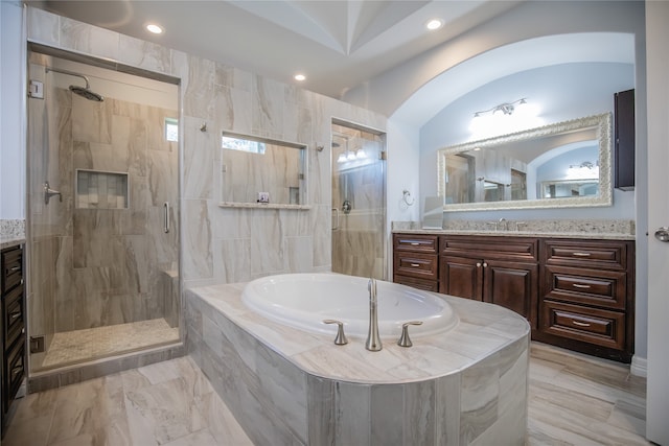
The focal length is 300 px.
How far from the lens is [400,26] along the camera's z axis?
273 cm

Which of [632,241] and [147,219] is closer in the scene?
[632,241]

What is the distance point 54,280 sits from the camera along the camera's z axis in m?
2.44

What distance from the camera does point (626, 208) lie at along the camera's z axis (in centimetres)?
239

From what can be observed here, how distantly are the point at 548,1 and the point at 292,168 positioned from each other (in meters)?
2.44

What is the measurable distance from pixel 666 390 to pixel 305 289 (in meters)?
1.97

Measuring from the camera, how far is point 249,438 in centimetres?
135

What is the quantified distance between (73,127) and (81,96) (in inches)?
10.8

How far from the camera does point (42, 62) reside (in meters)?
1.85

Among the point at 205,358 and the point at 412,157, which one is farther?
the point at 412,157

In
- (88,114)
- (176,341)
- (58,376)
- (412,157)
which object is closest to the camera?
(58,376)

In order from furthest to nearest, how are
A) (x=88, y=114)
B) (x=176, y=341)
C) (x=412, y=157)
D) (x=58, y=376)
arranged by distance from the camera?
(x=412, y=157)
(x=88, y=114)
(x=176, y=341)
(x=58, y=376)

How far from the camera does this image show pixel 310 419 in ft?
3.15

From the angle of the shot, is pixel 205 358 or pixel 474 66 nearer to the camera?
pixel 205 358

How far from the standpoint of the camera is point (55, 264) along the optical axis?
2477 mm

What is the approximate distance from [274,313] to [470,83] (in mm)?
3144

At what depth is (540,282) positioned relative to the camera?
2.38 metres

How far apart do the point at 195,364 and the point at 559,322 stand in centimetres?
263

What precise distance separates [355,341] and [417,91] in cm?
290

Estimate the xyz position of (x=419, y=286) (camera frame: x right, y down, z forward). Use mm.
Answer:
(896, 671, 3209)

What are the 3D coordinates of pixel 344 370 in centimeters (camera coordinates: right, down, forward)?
(3, 47, 97)

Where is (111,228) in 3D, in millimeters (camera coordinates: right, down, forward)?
(-2065, 48, 2822)

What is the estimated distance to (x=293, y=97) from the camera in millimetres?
2770
